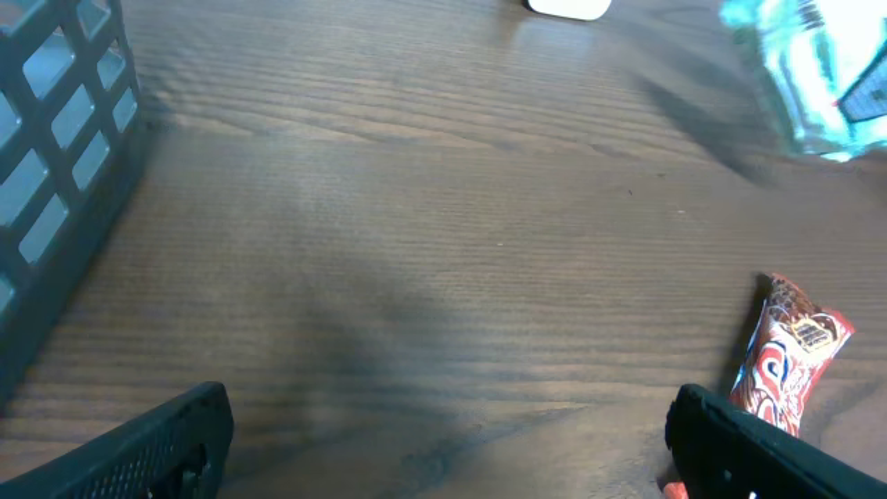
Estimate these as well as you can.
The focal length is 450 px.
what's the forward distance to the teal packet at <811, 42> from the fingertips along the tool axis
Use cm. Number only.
21.7

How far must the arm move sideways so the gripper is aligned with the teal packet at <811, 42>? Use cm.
right 21.3

